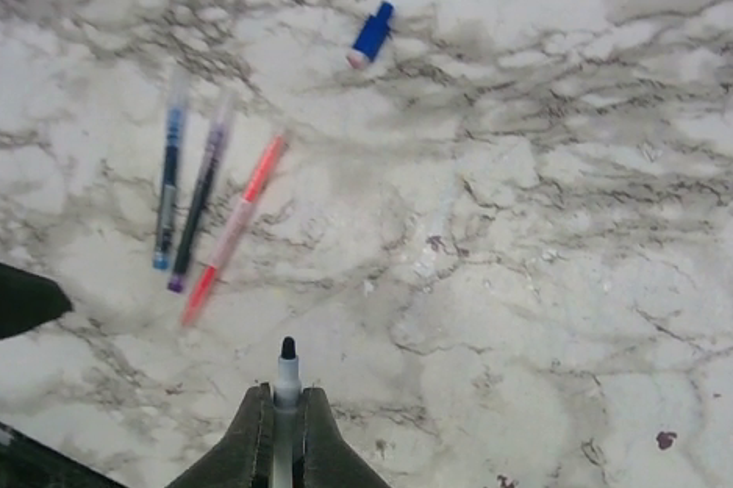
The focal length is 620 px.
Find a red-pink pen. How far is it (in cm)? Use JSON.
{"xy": [239, 218], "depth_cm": 39.5}
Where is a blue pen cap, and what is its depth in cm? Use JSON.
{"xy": [374, 30], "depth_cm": 36.2}
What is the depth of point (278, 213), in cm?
39.1
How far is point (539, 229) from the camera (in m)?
0.32
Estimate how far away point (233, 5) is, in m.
0.42
